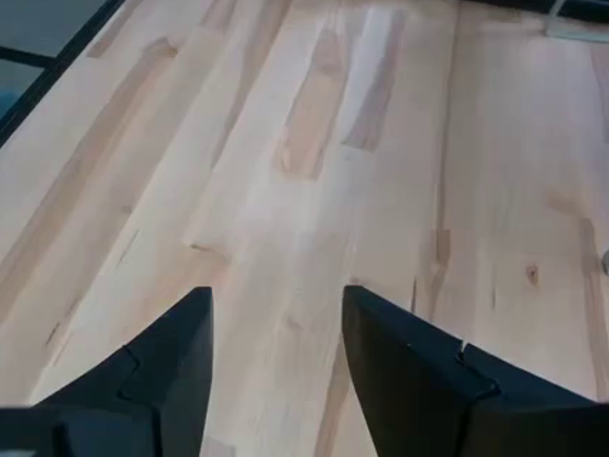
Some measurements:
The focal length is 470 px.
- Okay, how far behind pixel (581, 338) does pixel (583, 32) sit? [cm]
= 21.9
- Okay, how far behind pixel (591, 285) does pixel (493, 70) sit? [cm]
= 14.0
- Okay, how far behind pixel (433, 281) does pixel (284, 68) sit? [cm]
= 12.4
